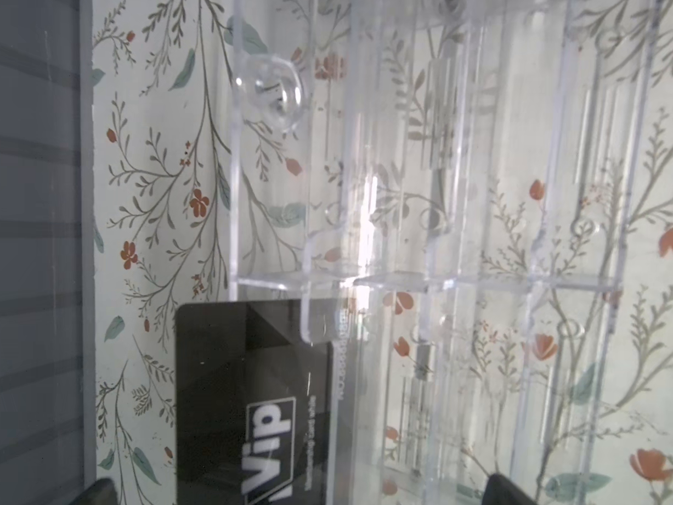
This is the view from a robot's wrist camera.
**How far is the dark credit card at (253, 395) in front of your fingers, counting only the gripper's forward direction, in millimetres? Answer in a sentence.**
The approach depth from the fingertips to the dark credit card at (253, 395) is about 17 mm.

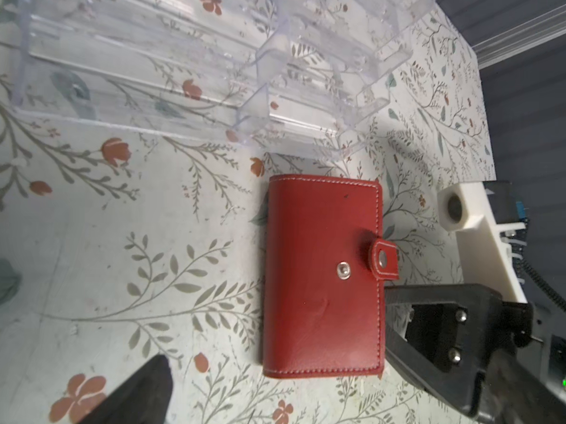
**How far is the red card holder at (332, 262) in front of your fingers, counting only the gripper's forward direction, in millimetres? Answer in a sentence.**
The approach depth from the fingertips to the red card holder at (332, 262) is about 81 mm.

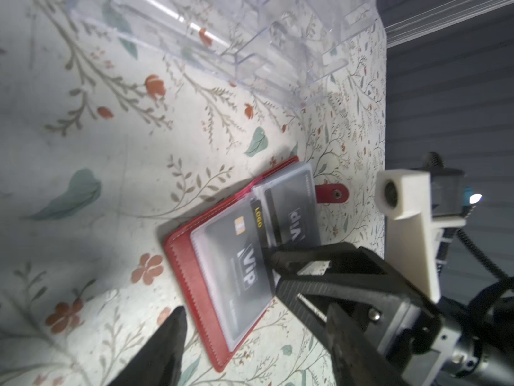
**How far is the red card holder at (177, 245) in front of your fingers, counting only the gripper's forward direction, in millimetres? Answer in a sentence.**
The approach depth from the fingertips to the red card holder at (177, 245) is about 35 mm.

